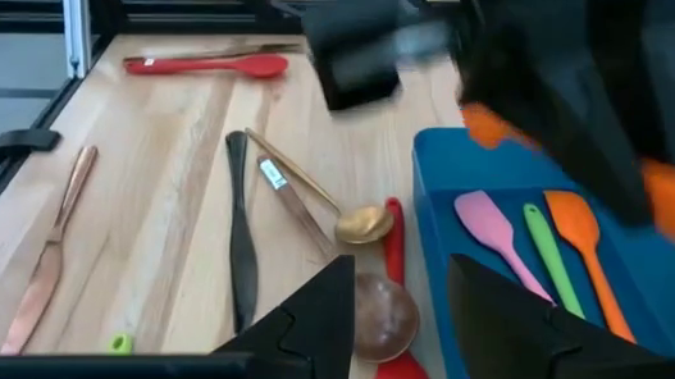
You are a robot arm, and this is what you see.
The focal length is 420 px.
What's the camera's distance to pixel (502, 179) in cm? Just the number.
Answer:
37.8
What's the camera's distance to pixel (281, 237) in cm? Just the number.
Answer:
35.4
What's the camera's distance to pixel (633, 195) in cm? Just the number.
Answer:
11.8
What's the camera's distance to pixel (328, 206) in cm? Just the number.
Answer:
37.6
